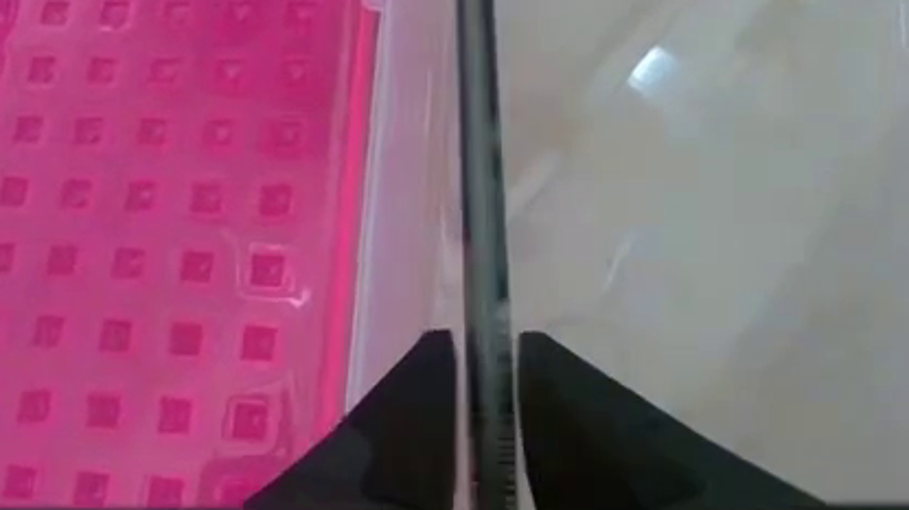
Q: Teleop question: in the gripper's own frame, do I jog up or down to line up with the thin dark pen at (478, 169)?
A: up
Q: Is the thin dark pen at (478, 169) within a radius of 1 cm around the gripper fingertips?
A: nope
